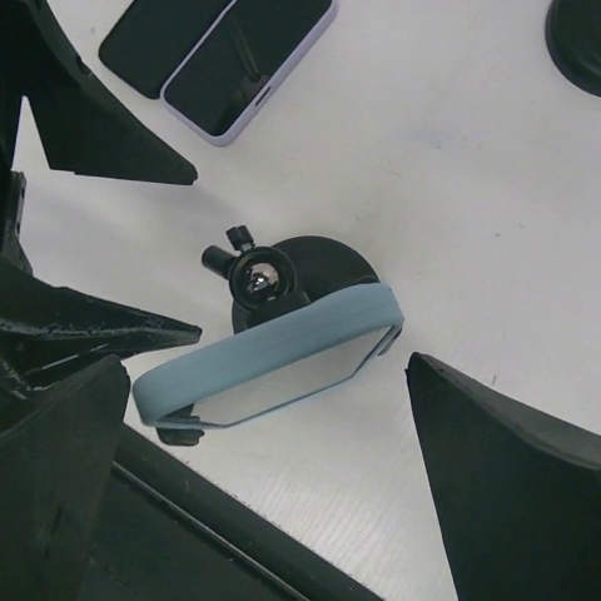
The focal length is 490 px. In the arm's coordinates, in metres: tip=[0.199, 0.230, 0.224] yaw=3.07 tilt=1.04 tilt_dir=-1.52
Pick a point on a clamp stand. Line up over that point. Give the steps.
Clamp stand: pixel (274, 281)
Spot straight below the gripper: (267, 364)
Error right in the picture ≈ -0.005 m
Error up in the picture ≈ 0.034 m
Picture right, in the arm's axes = (cos(yaw), sin(yaw)) = (cos(3.07), sin(3.07)) = (-0.997, 0.072)
Picture up, in the arm's axes = (-sin(yaw), cos(yaw)) = (-0.072, -0.997)
Move = error right × picture right + error up × picture up = -0.005 × (-0.997, 0.072) + 0.034 × (-0.072, -0.997) = (0.003, -0.034) m
Goal = tip + move = (0.199, 0.230) + (0.003, -0.034) = (0.202, 0.196) m
Length of the move = √(0.003² + (-0.034)²) = 0.034 m
Lined up to begin with (within 0.02 m)? 0.034 ≥ 0.02, so no
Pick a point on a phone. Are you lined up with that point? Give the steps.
Phone: pixel (258, 38)
Spot straight below the gripper: (267, 364)
Error right in the picture ≈ -0.049 m
Error up in the picture ≈ 0.261 m
Picture right, in the arm's axes = (cos(yaw), sin(yaw)) = (cos(3.07), sin(3.07)) = (-0.997, 0.072)
Picture up, in the arm's axes = (-sin(yaw), cos(yaw)) = (-0.072, -0.997)
Move = error right × picture right + error up × picture up = -0.049 × (-0.997, 0.072) + 0.261 × (-0.072, -0.997) = (0.030, -0.264) m
Goal = tip + move = (0.199, 0.230) + (0.030, -0.264) = (0.229, -0.034) m
Length of the move = √(0.030² + (-0.264)²) = 0.266 m
Lined up (within 0.02 m)? 0.266 ≥ 0.02, so no
